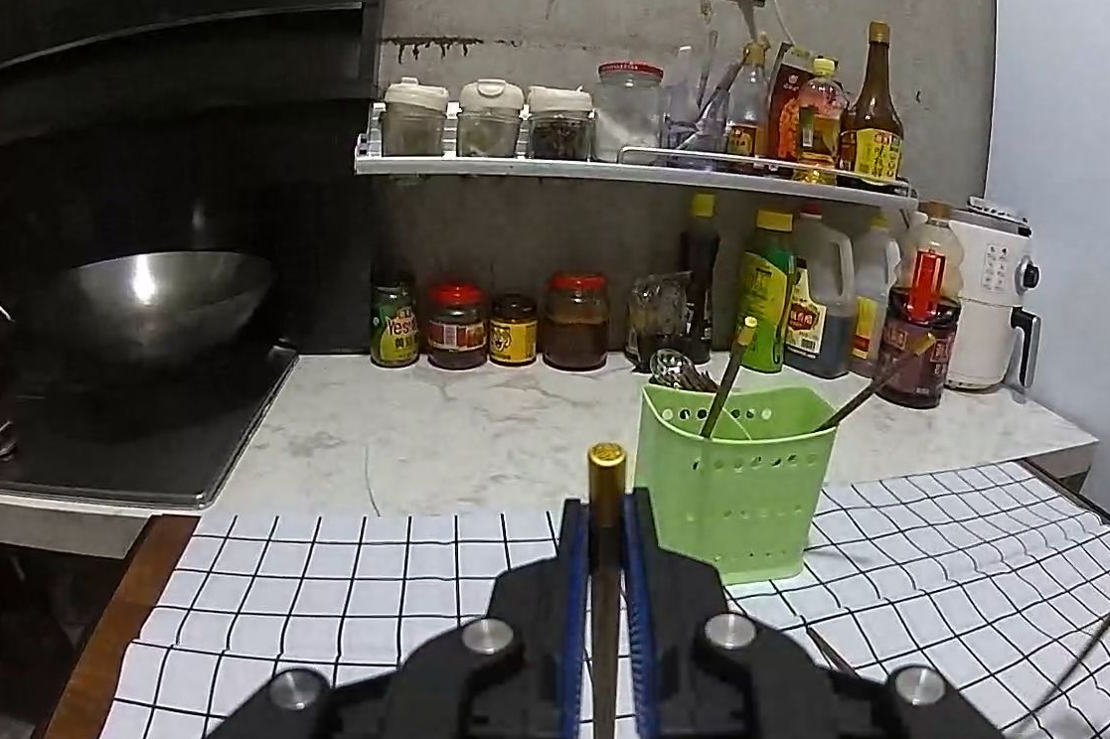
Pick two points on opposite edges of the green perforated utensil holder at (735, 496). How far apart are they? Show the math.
Actual size ≈ 15.3 cm
Edge pixels: (734, 583), (735, 392)
Size in pixels = sqrt((735 - 734)^2 + (583 - 392)^2) = 191 px
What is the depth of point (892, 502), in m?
0.57
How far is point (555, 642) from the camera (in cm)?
8.1
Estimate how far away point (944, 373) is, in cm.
80.4
